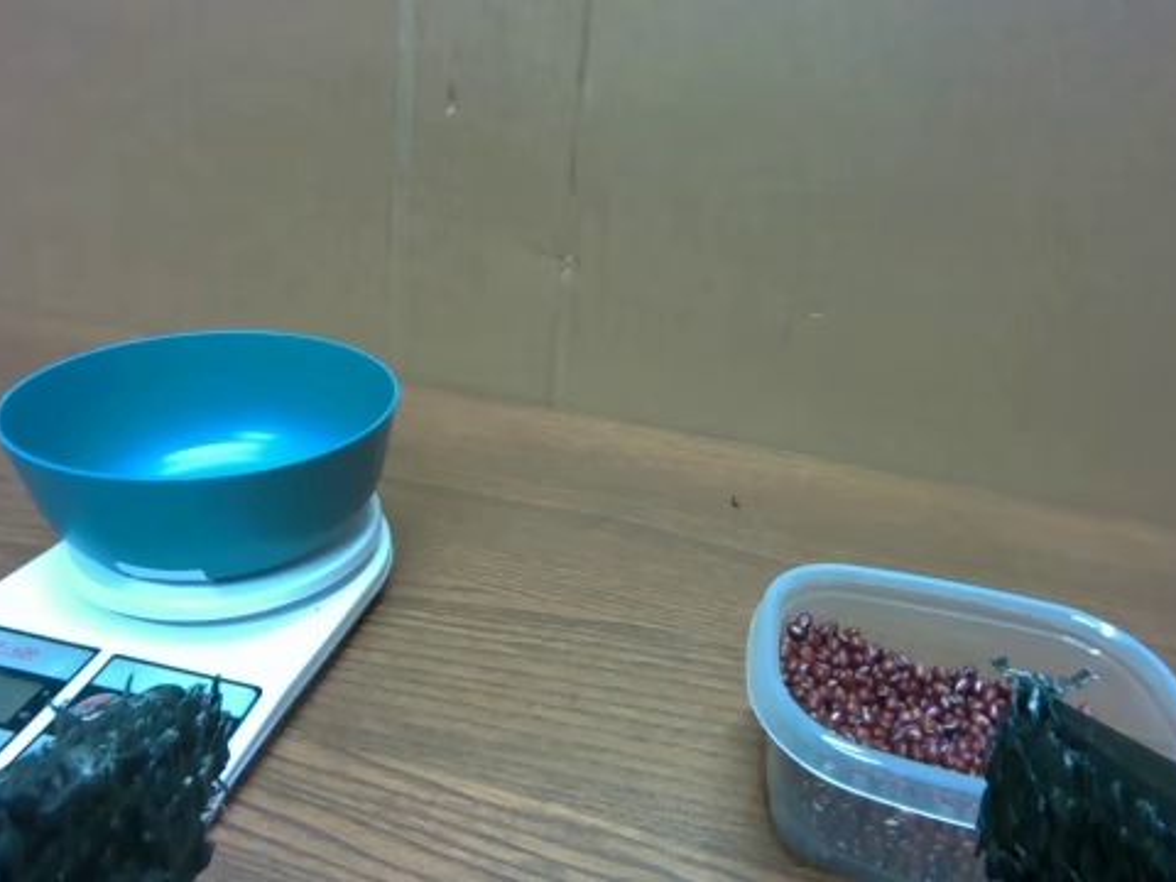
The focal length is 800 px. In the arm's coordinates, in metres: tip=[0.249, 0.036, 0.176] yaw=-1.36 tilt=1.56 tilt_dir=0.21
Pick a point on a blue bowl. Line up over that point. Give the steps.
Blue bowl: pixel (192, 442)
Going straight down, the gripper lands: below the picture
Gap right in the picture ≈ -0.215 m
Gap up in the picture ≈ 0.313 m
Picture right, in the arm's axes = (cos(yaw), sin(yaw)) = (cos(-1.36), sin(-1.36)) = (0.209, -0.978)
Picture up, in the arm's axes = (-sin(yaw), cos(yaw)) = (0.978, 0.209)
Move = gap right × picture right + gap up × picture up = -0.215 × (0.209, -0.978) + 0.313 × (0.978, 0.209) = (0.261, 0.276) m
New position = tip + move = (0.249, 0.036) + (0.261, 0.276) = (0.510, 0.312) m
Length of the move = √(0.261² + 0.276²) = 0.380 m
Lined up before moving (within 0.02 m)? 0.380 ≥ 0.02, so no
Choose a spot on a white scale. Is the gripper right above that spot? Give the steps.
White scale: pixel (77, 633)
Going straight down, the gripper lands: below the picture
Gap right in the picture ≈ -0.207 m
Gap up in the picture ≈ 0.189 m
Picture right, in the arm's axes = (cos(yaw), sin(yaw)) = (cos(-1.36), sin(-1.36)) = (0.209, -0.978)
Picture up, in the arm's axes = (-sin(yaw), cos(yaw)) = (0.978, 0.209)
Move = gap right × picture right + gap up × picture up = -0.207 × (0.209, -0.978) + 0.189 × (0.978, 0.209) = (0.142, 0.242) m
New position = tip + move = (0.249, 0.036) + (0.142, 0.242) = (0.391, 0.278) m
Length of the move = √(0.142² + 0.242²) = 0.281 m
Lined up (within 0.02 m)? 0.281 ≥ 0.02, so no
